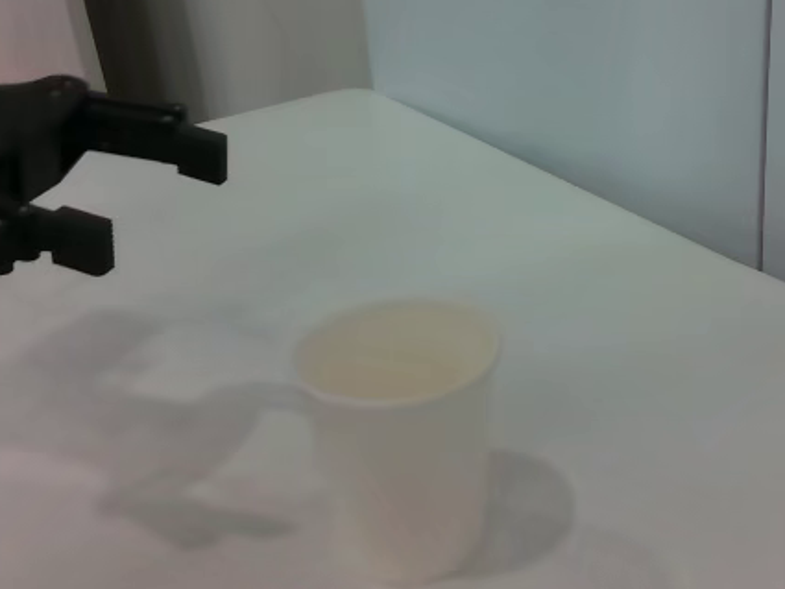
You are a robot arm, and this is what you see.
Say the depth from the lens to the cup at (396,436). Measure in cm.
36.8 cm
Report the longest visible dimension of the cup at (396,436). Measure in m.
0.099 m
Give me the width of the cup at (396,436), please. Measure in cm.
6.0 cm
